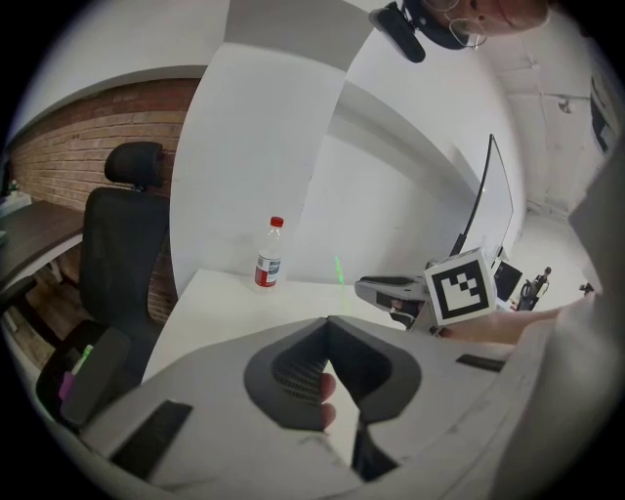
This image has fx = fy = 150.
Question: Do you think point (x=257, y=338) or point (x=270, y=202) is closer to the camera? Tell me briefly.
Answer: point (x=257, y=338)

Question: Not the pixel distance, the real one: how far is the red cap @ (x=277, y=223) from point (x=257, y=338)? Tell me briefly.
Answer: Best guess: 0.30 m.

Question: distance camera the red cap @ (x=277, y=223)
Tell me briefly.
Answer: Depth: 0.35 m.

Question: Find the depth of point (x=247, y=133). Answer in a sentence.
Answer: The camera is 0.30 m from point (x=247, y=133).

Question: Estimate, in the real 3D scene, the distance from point (x=404, y=178) to point (x=247, y=133). Tell me briefly.
Answer: approx 0.72 m

Question: Could you estimate how far point (x=404, y=178) is from the camera? Answer in a sentence.
Answer: Point (x=404, y=178) sits about 0.65 m away.

Question: Depth reading at point (x=224, y=312)? Tell me briefly.
Answer: Maybe 0.30 m.

